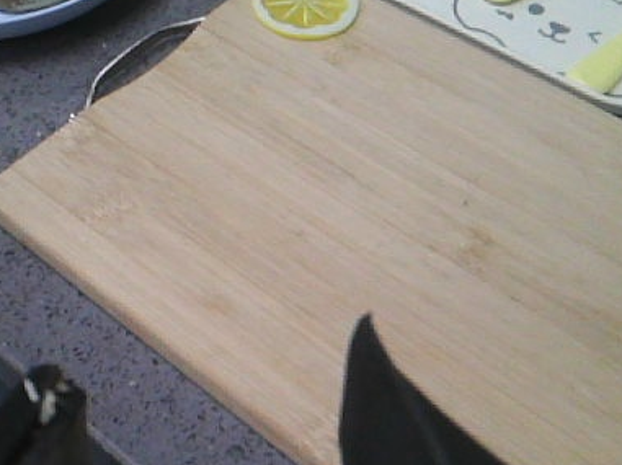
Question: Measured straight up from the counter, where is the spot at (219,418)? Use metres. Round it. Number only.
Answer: 0.00

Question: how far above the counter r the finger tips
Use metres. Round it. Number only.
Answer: 0.19

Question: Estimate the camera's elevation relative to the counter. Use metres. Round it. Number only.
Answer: 0.30

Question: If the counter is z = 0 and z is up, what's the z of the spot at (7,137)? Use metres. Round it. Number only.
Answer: 0.00

